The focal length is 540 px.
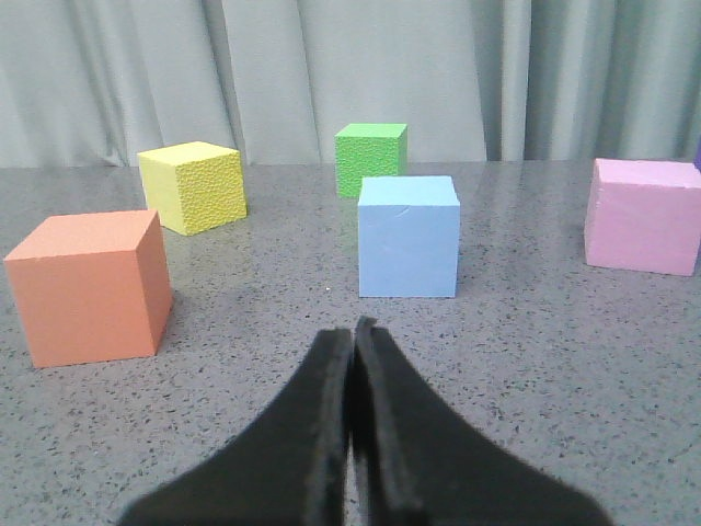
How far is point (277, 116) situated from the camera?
0.617 metres

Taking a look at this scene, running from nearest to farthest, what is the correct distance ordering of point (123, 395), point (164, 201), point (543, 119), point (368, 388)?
1. point (368, 388)
2. point (123, 395)
3. point (164, 201)
4. point (543, 119)

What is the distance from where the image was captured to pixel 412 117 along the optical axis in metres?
0.620

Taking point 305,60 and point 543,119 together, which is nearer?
point 305,60

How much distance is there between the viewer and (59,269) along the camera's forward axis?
260mm

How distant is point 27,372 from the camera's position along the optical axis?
27.7cm

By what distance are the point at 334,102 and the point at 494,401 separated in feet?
1.497

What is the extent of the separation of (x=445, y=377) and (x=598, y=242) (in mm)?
167

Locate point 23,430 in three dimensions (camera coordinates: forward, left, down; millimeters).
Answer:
(238, 144, 84)

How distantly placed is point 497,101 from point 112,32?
17.45 inches

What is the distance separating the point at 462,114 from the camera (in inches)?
24.17

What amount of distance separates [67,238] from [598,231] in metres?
0.318

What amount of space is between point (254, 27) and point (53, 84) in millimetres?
251

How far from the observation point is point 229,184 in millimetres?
456

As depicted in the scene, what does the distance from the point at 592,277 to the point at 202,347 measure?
0.246m

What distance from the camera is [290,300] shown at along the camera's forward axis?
33.5 centimetres

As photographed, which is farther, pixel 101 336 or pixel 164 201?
pixel 164 201

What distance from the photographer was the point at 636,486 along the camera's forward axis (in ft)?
0.654

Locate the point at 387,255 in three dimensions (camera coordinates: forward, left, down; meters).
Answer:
(0.324, -0.022, 0.010)

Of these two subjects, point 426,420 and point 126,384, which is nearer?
point 426,420

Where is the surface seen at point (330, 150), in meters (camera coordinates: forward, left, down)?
(0.646, 0.026, -0.106)

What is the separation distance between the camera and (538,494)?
0.194ft

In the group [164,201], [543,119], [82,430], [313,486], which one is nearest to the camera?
[313,486]
